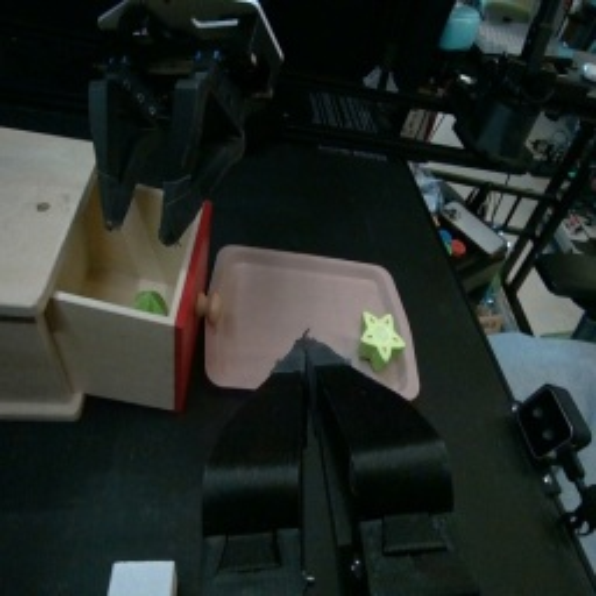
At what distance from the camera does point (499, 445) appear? 367 millimetres
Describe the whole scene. A black tabletop holds a light wooden box with its red-fronted drawer pulled open and a green object inside, beside a pink tray carrying a yellow-green star. One black gripper reaches in from the bottom and another hangs above the drawer, with a white block near the bottom edge. Cluttered shelves and equipment can be seen in the background on the right.
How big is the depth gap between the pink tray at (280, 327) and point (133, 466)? 99 millimetres
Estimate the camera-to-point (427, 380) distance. 395 millimetres
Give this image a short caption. Robot grippers by a tray and open drawer
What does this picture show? Two black robot grippers are over a dark table that holds a pale pink tray with a yellow-green star-shaped object on it, next to an open wooden drawer.
